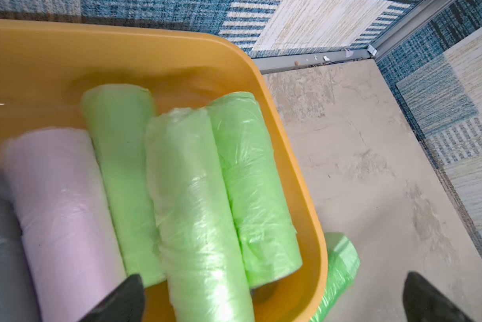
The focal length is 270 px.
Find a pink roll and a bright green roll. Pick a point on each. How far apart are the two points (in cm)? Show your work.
Pink roll: pixel (47, 175), depth ≈ 15.6 cm
Bright green roll: pixel (210, 297), depth ≈ 15.7 cm
Difference in the image plane ≈ 11.7 cm
Depth difference = 15.7 − 15.6 = 0.1 cm
Straight-line distance = √(difference in the image plane² + depth difference²) = √(11.7² + 0.1²) = 11.7 cm
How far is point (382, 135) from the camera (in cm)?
46.5
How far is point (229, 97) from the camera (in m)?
0.216
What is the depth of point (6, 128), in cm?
19.7
